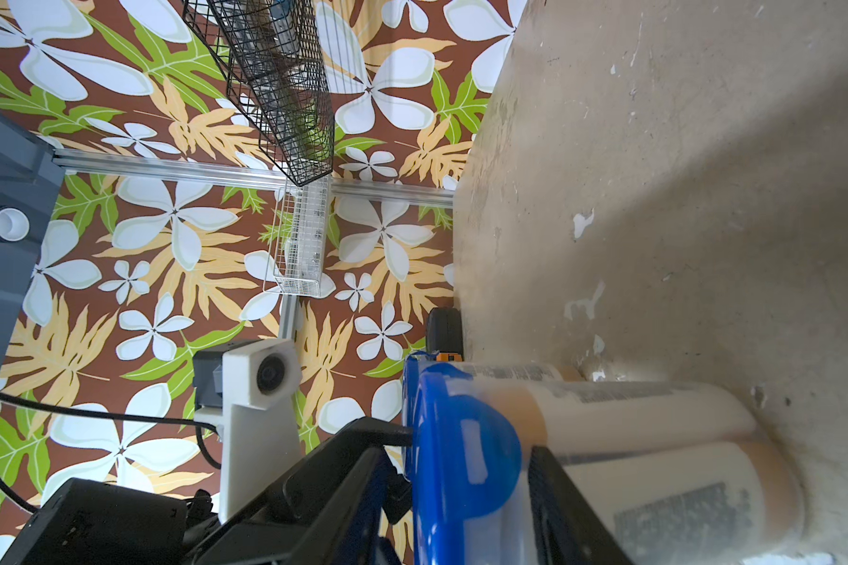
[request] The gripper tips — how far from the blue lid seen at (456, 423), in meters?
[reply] approx 0.012 m
